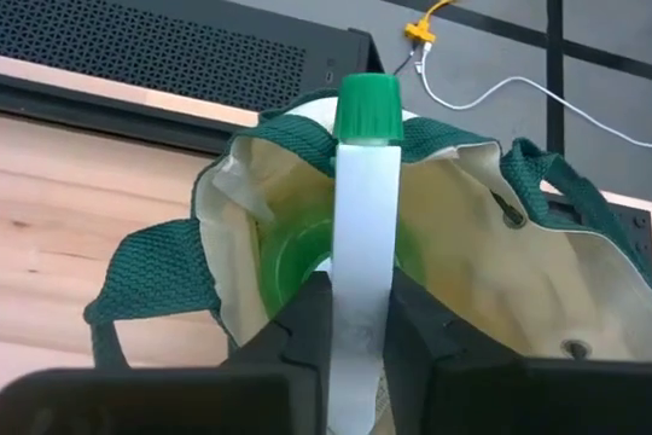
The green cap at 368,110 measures 1.5 cm across.
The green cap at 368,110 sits 9.0 cm from the camera.
